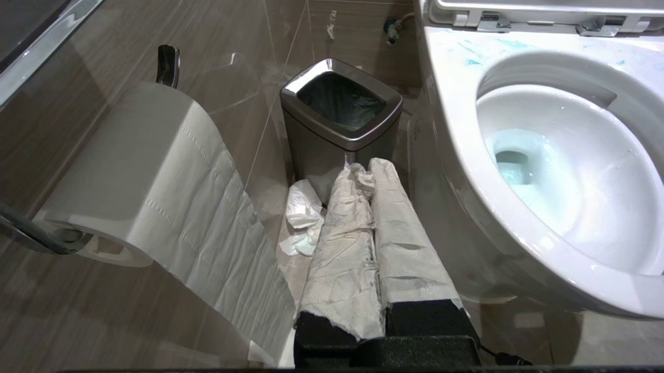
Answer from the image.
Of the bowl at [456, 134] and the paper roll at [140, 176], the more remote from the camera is the bowl.
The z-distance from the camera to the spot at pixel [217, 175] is 247 millimetres.
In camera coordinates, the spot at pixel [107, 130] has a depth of 194 millimetres.
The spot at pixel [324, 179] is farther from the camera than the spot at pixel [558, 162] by 166 millimetres.
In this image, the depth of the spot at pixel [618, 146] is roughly 543 millimetres.
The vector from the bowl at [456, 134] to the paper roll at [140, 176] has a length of 388 millimetres.
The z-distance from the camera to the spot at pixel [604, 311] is 346 millimetres.
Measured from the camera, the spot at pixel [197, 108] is 216 millimetres away.
